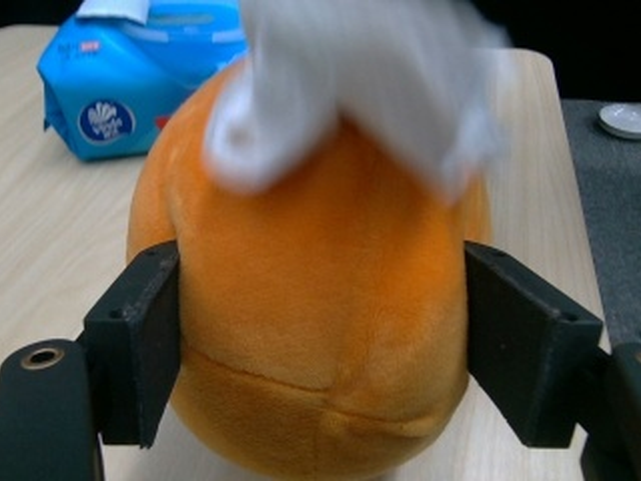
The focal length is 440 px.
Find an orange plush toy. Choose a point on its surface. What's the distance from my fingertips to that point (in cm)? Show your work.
Where the fingertips would meet: pixel (317, 269), depth ≈ 11.4 cm
Orange plush toy: pixel (319, 387), depth ≈ 7.9 cm
Ahead = object depth - fingertip depth = 7.9 - 11.4 = -3.5 cm
Right of the fingertips ≈ -0.3 cm
Down from the fingertips ≈ 1.9 cm
Distance = √(ahead² + right² + down²) = √((-3.5)² + (-0.3)² + 1.9²) = 4.0 cm
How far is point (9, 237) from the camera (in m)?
0.26
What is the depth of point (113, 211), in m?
0.27
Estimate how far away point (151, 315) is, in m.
0.07
